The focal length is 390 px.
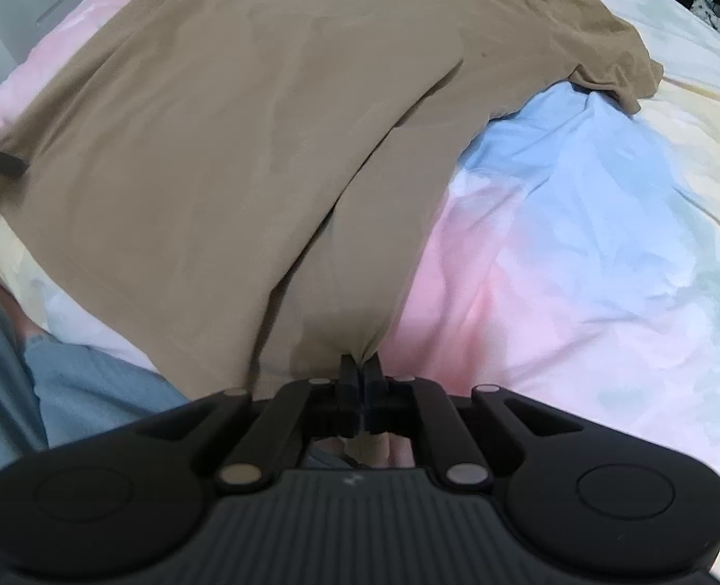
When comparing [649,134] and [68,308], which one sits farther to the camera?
[649,134]

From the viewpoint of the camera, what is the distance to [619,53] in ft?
0.868

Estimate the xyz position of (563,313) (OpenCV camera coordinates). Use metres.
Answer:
(0.126, 0.014, 0.216)

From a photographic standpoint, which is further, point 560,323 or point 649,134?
point 649,134

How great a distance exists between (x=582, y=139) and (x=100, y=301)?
1.258ft

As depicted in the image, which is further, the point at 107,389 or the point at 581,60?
the point at 581,60

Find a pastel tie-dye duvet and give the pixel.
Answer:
[583, 259]

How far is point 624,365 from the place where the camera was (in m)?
0.204

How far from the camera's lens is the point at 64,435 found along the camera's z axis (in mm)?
190

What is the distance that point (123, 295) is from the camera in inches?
7.83

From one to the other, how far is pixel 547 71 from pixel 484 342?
0.241 m

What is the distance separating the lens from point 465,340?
196 mm

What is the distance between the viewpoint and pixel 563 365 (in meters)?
0.193

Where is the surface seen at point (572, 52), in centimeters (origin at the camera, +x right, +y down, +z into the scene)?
(19.8, -21.8, 26.7)

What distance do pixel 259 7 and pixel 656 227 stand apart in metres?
0.404

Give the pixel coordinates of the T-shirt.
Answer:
(244, 120)

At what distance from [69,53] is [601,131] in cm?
58.5

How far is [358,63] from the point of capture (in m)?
0.249

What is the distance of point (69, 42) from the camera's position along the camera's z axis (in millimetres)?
306
